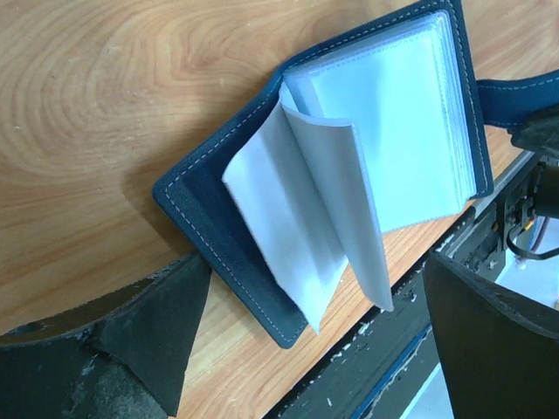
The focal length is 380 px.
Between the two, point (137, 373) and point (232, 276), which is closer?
point (137, 373)

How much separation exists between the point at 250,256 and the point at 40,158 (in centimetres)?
7.6

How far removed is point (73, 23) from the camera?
4.53 inches

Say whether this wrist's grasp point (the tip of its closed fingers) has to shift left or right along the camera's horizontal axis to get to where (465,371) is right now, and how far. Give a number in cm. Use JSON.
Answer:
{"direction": "right", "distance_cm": 3.8}

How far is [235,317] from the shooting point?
0.573 ft

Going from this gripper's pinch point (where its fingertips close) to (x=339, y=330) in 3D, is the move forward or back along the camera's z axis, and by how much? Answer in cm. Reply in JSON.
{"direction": "forward", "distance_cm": 8.1}

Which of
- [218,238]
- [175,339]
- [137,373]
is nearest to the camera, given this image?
[137,373]

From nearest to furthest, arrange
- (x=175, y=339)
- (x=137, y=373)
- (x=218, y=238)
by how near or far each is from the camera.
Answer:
(x=137, y=373), (x=175, y=339), (x=218, y=238)

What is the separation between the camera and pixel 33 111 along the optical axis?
11.3cm

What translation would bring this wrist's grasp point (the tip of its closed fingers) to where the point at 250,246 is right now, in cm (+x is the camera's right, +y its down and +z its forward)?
(-2.6, -0.4, 0.5)

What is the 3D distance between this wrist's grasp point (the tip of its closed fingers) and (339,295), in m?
0.08

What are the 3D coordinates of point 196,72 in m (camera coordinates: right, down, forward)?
(-0.030, -0.050, 0.141)

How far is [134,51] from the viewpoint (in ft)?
0.41

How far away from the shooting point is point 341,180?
13.7 cm

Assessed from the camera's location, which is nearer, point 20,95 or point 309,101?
point 20,95

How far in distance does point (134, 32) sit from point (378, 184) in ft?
0.37

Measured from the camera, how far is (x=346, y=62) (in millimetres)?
146

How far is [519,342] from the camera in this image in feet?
0.24

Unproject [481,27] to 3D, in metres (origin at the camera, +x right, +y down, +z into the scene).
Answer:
(0.159, -0.144, 0.282)

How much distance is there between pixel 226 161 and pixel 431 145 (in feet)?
0.28

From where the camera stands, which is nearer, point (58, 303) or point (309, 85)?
point (58, 303)

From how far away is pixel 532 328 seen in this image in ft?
0.24

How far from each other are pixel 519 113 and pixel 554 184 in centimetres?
33.1

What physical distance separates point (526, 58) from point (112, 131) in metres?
0.40

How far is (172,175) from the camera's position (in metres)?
0.13

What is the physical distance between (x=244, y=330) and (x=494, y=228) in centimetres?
32.2

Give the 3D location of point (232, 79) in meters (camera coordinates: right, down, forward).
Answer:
(-0.018, -0.051, 0.151)
